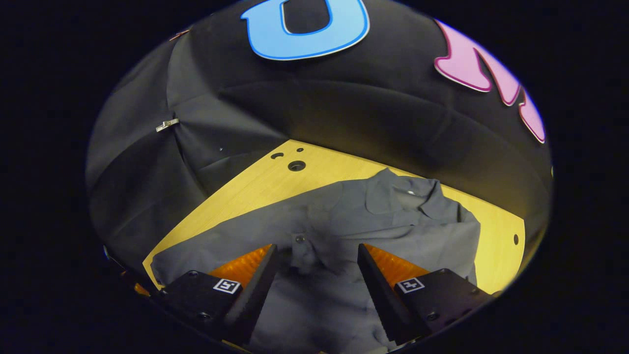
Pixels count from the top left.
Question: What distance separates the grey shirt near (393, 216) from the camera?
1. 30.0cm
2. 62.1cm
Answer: 1. 30.0cm

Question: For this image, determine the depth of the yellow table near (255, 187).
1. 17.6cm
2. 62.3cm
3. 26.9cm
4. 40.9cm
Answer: 4. 40.9cm

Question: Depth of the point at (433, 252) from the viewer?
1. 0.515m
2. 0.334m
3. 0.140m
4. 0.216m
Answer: 4. 0.216m

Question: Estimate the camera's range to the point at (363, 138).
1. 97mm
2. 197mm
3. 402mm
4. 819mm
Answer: 3. 402mm

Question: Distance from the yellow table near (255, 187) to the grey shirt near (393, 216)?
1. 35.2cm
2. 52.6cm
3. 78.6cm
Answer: 1. 35.2cm

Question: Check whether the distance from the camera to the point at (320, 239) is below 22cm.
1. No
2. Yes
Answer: 1. No

